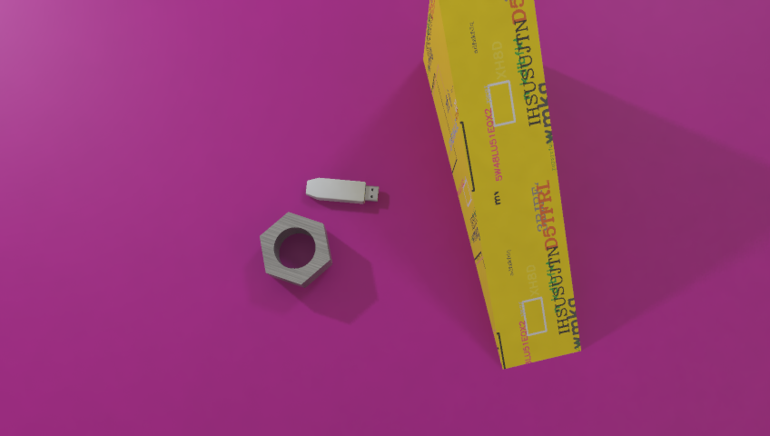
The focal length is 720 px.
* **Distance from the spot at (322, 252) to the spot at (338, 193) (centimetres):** 3.5 centimeters
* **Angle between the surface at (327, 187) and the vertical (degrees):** 90 degrees
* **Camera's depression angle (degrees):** 79 degrees
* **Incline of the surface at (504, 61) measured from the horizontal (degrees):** 29 degrees
